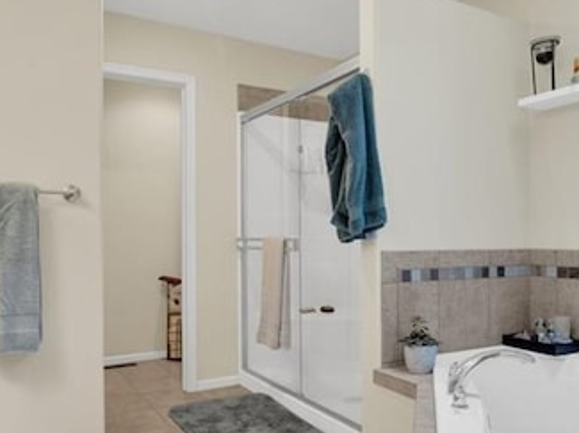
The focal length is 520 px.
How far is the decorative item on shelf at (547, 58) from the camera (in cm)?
245.9
